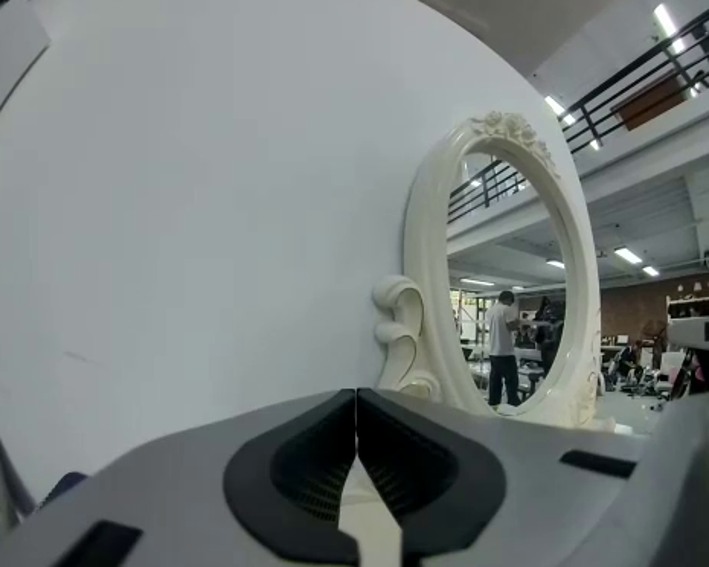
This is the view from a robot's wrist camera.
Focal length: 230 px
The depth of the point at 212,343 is 27.2 centimeters.
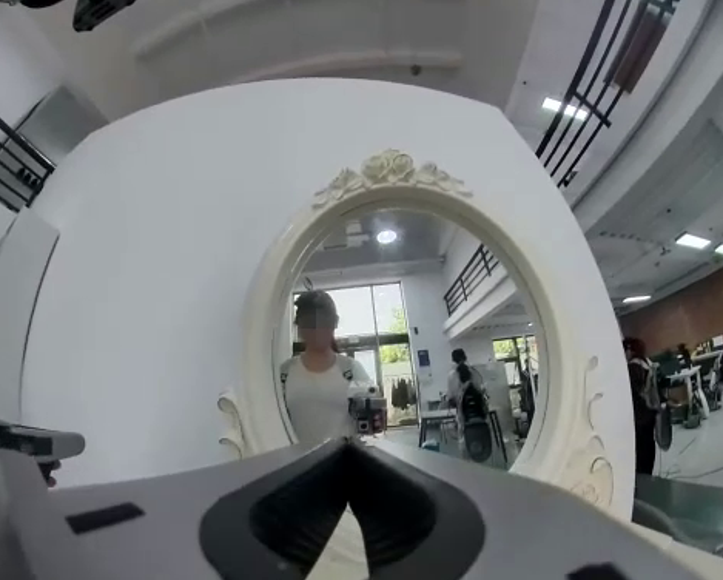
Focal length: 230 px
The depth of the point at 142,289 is 43.5 centimeters.
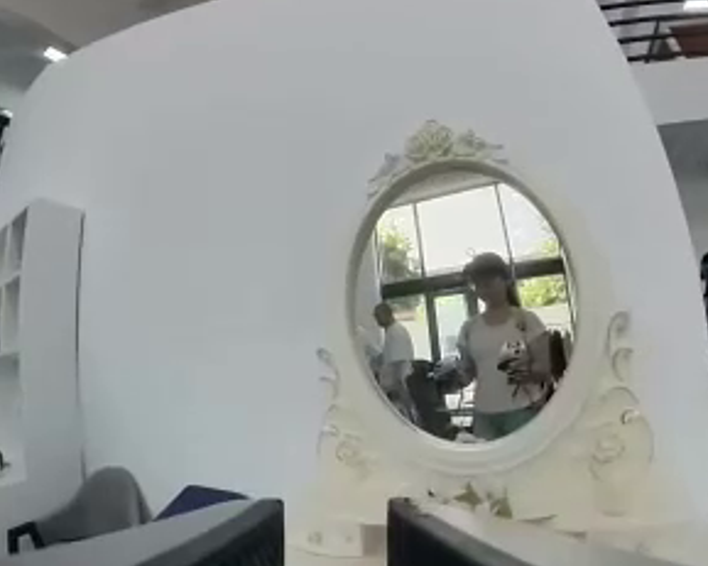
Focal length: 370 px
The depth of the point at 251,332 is 94.9 centimeters.
